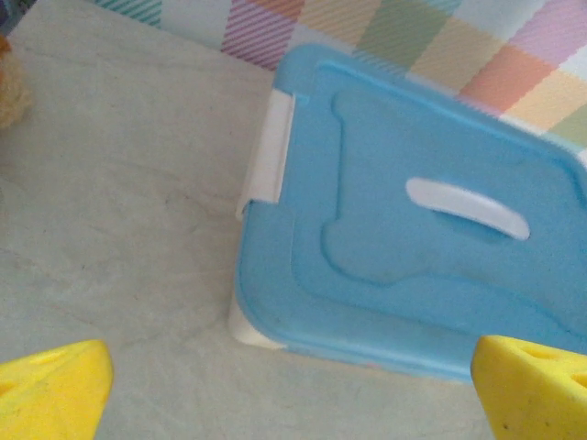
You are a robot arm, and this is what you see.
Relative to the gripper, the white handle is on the right.
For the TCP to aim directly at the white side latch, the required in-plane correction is 10 millimetres left and 12 millimetres up.
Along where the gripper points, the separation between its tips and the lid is 148 millimetres.
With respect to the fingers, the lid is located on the right.
